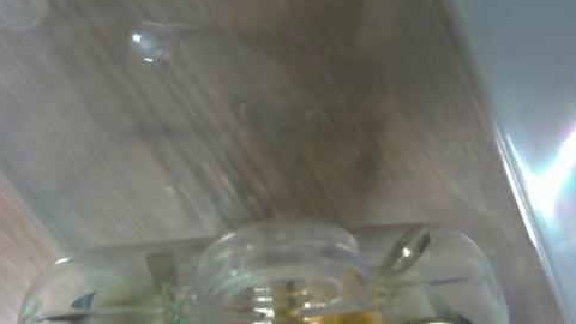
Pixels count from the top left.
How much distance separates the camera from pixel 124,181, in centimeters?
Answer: ~14 centimeters
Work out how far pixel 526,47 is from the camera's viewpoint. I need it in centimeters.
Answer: ~12 centimeters
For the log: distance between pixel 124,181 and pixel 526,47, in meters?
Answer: ~0.14 meters
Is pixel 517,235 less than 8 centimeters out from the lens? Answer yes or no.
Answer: no
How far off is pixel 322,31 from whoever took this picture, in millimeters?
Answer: ~118 millimeters
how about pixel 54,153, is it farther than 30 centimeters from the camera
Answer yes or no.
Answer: no
